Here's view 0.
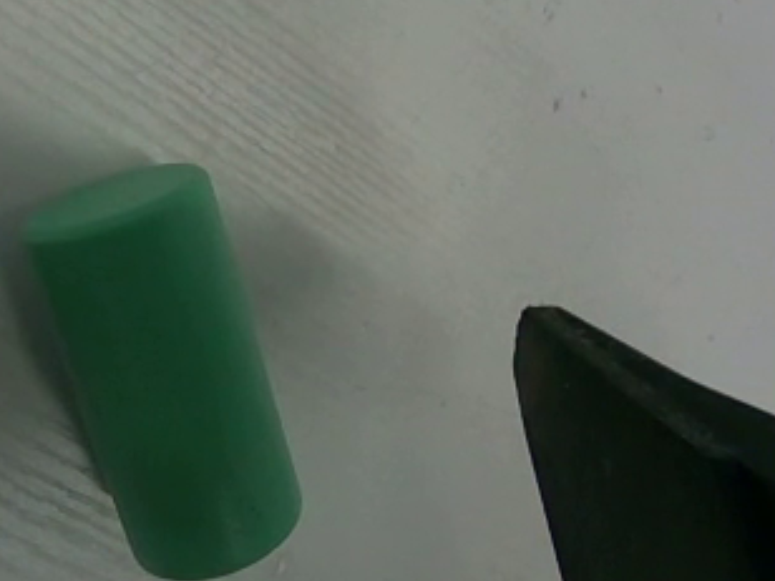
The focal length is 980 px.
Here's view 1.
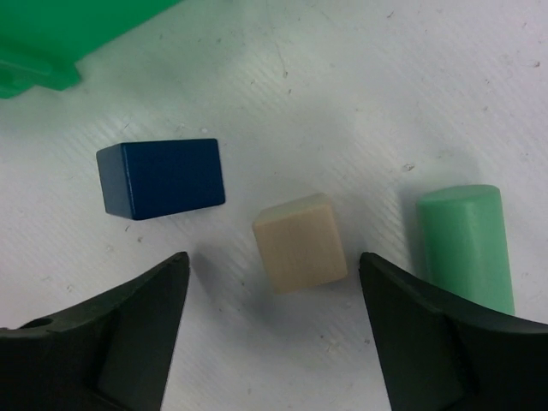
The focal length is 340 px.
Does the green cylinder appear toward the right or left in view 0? left
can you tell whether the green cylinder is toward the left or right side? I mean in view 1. right
